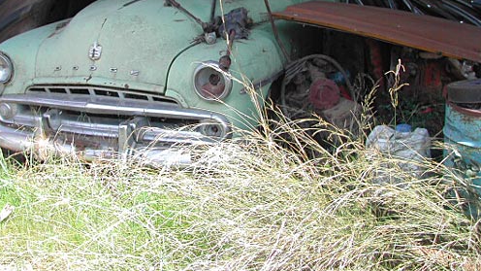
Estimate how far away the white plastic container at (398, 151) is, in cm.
342.4
